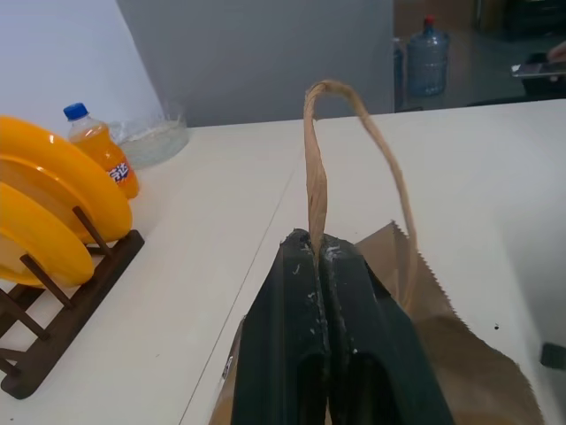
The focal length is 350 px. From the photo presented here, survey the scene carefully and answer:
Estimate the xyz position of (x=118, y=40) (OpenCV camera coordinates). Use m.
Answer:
(-0.339, -0.362, 0.722)

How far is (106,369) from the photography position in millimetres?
319

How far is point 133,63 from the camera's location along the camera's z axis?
76.6 cm

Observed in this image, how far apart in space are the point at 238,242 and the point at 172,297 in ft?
0.327

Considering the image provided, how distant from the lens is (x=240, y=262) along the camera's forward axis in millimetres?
398

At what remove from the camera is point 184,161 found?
0.639 m

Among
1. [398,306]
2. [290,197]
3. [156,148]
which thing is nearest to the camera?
[398,306]

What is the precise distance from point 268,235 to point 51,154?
0.788ft

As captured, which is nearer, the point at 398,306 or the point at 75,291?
the point at 398,306

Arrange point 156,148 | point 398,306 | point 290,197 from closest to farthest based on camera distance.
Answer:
point 398,306
point 290,197
point 156,148

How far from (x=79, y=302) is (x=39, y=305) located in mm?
69

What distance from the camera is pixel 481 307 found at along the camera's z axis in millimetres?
288

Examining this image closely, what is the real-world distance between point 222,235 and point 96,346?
7.12 inches

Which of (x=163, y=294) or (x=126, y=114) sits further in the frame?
(x=126, y=114)

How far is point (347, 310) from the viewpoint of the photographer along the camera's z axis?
62 mm

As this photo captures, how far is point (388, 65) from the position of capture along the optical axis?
722mm

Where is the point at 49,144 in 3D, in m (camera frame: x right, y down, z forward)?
(-0.226, -0.068, 0.339)

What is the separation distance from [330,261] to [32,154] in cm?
37.6

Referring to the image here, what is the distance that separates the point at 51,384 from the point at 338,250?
359 millimetres

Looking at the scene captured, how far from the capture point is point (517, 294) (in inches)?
11.46

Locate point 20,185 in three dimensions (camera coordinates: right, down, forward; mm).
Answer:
(-285, -32, 380)

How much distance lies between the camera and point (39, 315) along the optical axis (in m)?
0.390

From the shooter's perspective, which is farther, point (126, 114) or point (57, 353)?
point (126, 114)
